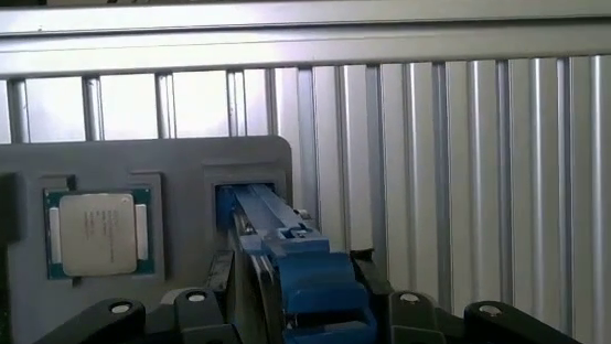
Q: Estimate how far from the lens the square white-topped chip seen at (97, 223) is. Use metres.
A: Around 0.221 m.
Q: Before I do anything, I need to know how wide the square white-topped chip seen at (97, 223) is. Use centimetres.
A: Around 3.8 cm.
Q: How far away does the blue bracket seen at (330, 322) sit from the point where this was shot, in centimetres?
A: Around 11.1 cm.
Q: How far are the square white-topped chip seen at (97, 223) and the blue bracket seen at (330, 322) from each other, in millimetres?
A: Around 148 mm.
